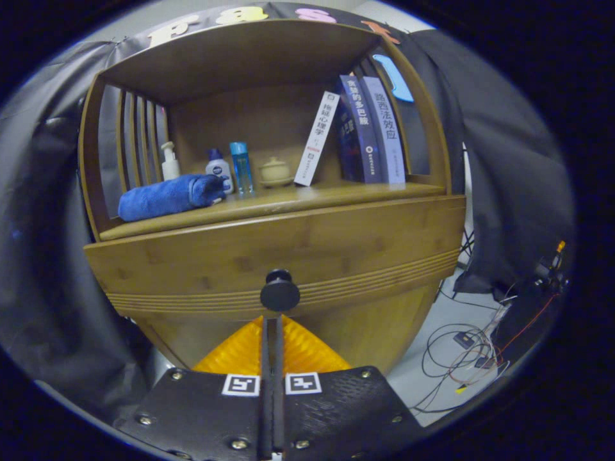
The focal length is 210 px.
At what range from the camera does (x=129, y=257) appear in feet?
0.62

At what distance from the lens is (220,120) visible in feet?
1.58

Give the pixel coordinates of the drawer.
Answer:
(275, 256)

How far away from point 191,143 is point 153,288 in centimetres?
48.9

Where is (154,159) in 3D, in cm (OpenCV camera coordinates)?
(-36.0, -20.6, 38.0)

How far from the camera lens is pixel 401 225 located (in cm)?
23.1

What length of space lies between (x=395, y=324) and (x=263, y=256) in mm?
292

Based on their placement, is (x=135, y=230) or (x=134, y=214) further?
(x=134, y=214)

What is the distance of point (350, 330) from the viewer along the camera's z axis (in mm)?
307

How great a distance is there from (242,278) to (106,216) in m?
0.26

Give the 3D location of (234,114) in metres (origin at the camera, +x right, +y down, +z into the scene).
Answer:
(-0.189, -0.385, 0.484)

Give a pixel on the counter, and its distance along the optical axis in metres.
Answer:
(269, 203), 0.231 metres

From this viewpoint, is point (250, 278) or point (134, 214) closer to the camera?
point (250, 278)

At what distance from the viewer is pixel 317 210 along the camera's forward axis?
22.5cm

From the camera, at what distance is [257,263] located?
0.22m

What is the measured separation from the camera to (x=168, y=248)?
0.20 metres

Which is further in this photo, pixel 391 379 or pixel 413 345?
pixel 413 345

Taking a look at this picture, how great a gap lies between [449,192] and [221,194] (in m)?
0.39

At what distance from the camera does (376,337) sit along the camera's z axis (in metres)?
0.33
